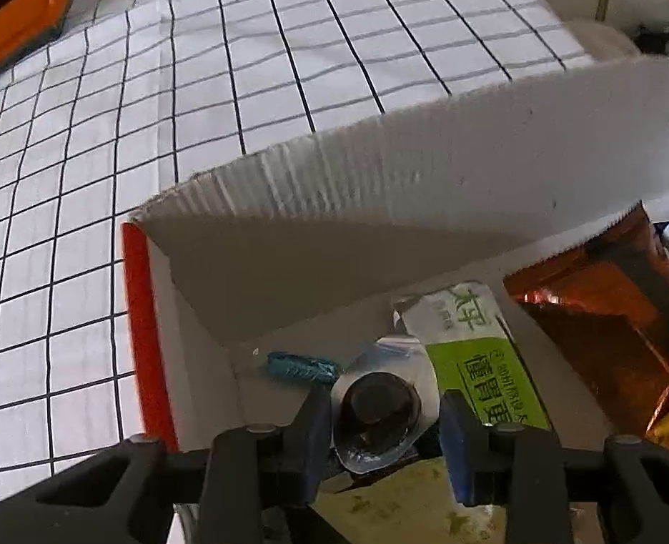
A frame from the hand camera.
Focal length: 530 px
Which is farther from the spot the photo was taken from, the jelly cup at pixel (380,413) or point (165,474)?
The jelly cup at pixel (380,413).
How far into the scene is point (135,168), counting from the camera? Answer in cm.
35.1 centimeters.
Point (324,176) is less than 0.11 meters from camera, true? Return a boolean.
False
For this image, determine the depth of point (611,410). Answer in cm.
20.6 centimeters.
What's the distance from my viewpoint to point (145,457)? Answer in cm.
8.8 centimeters.
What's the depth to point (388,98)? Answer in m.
0.349 meters.
